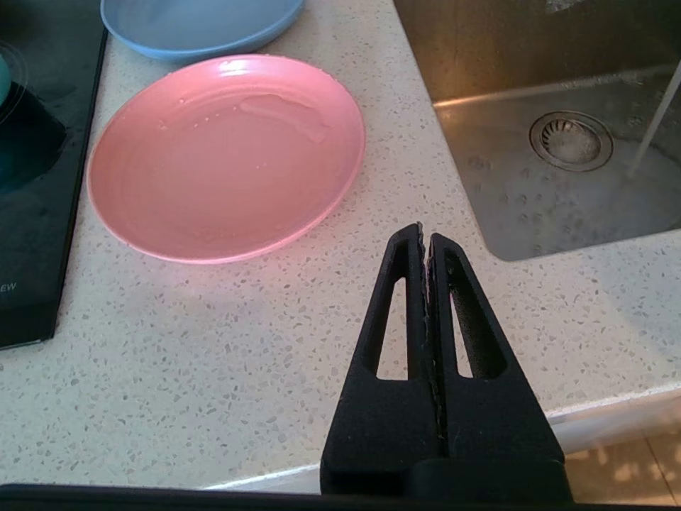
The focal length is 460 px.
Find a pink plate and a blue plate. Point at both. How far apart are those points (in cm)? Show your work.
Pink plate: at (224, 165), depth: about 36.5 cm
Blue plate: at (177, 30), depth: about 45.0 cm
Difference in the image plane: about 17.0 cm
Depth difference = 45.0 - 36.5 = 8.5 cm
Total distance = sqrt(difference in the image plane^2 + depth difference^2) = sqrt(17.0^2 + 8.5^2) = 19.0 cm
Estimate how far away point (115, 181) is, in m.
0.34
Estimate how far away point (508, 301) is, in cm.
29.2
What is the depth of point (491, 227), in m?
0.58
